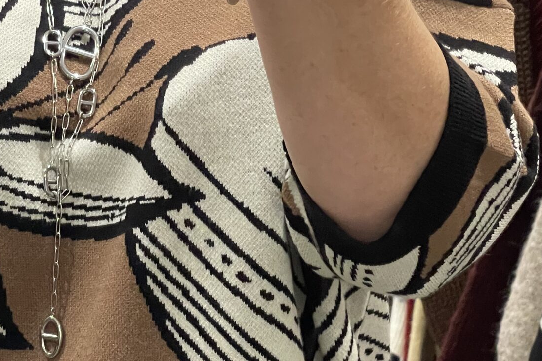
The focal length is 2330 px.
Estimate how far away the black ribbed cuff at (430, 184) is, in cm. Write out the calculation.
Endpoints: (319, 250), (480, 100)
Real size ≈ 12.8 cm
Apparent size = √((480 - 319)² + (250 - 100)²) = 220 px
Distance = focal length × real size / apparent size = 2330 × 12.8 / 220 = 135.6 cm
